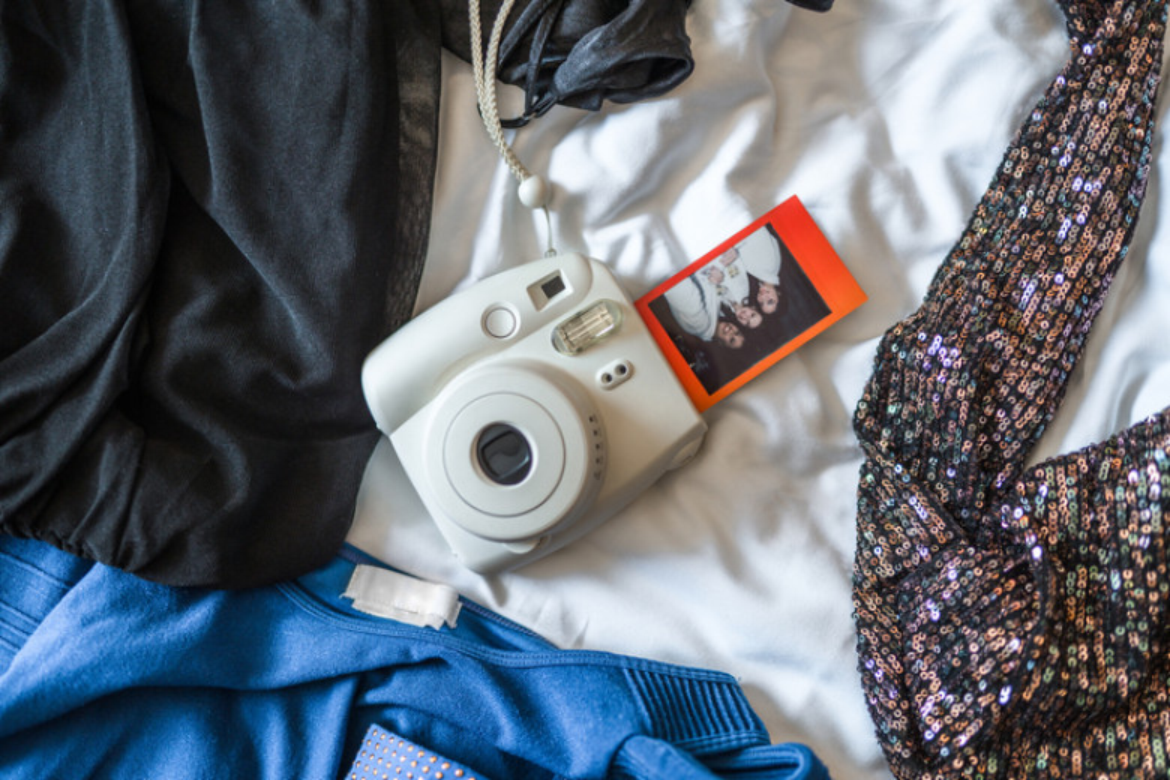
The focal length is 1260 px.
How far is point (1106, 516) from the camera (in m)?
0.48
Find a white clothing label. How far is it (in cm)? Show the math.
Pixel: (402, 597)
Endpoints: (348, 584), (458, 612)
Size in the image = √((458 − 348)² + (612 − 584)²) = 114 px
Actual size ≈ 4.6 cm
Depth = focal length × actual size ÷ size in the image = 1260 × 4.6 ÷ 114 = 50.8 cm
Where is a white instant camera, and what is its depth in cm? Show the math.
Pixel: (530, 410)
Endpoints: (395, 449), (668, 368)
Size in the image = √((668 − 395)² + (449 − 368)²) = 285 px
Actual size ≈ 11.2 cm
Depth = focal length × actual size ÷ size in the image = 1260 × 11.2 ÷ 285 = 49.5 cm
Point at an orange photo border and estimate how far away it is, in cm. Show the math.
Pixel: (812, 267)
Endpoints: (671, 366), (830, 246)
Size in the image = √((830 − 671)² + (366 − 246)²) = 199 px
Actual size ≈ 8.1 cm
Depth = focal length × actual size ÷ size in the image = 1260 × 8.1 ÷ 199 = 51.3 cm
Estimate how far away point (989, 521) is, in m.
0.49
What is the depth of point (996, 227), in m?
0.52
